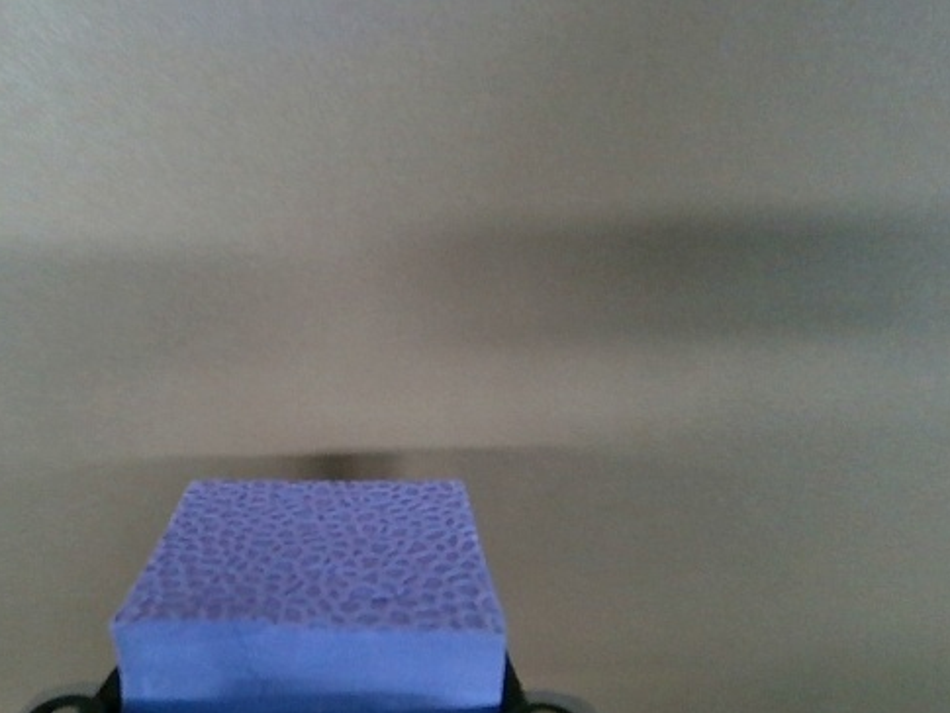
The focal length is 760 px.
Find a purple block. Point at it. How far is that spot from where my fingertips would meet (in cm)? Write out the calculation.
Where the fingertips would meet: at (324, 669), depth: about 16.4 cm
Purple block: at (312, 629), depth: about 11.5 cm
Ahead = object depth - fingertip depth = 11.5 - 16.4 = -4.9 cm
Right of the fingertips: about 0.1 cm
Down from the fingertips: about -2.5 cm
Total distance = sqrt(ahead^2 + right^2 + down^2) = sqrt((-4.9)^2 + 0.1^2 + (-2.5)^2) = 5.5 cm
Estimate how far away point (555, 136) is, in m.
0.176
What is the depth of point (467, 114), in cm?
17.4
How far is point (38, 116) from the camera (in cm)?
17.1
